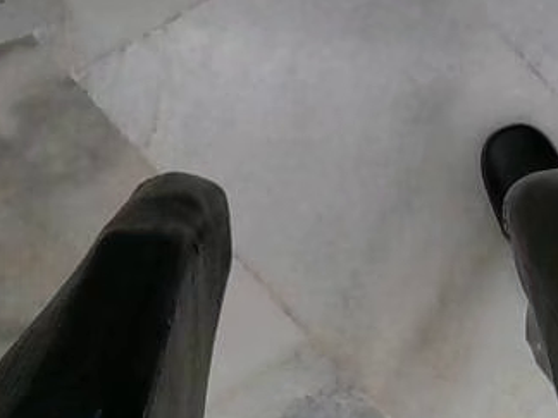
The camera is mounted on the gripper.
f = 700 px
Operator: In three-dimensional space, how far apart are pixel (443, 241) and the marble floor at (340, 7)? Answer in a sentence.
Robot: That's roughly 9.5 inches.
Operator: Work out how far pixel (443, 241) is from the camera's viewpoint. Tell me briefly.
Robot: Roughly 25.9 inches from the viewpoint.
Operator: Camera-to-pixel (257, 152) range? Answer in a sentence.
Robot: The depth is 26.7 inches.
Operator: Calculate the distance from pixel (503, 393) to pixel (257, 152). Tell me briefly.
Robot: Just about 13.0 inches.
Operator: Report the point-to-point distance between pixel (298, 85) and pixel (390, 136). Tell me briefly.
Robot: 3.9 inches
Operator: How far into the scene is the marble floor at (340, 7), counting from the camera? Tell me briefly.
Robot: Looks like 25.2 inches.
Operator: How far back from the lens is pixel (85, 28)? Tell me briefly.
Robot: Depth: 27.3 inches.
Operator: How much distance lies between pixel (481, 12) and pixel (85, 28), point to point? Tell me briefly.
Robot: roughly 15.0 inches
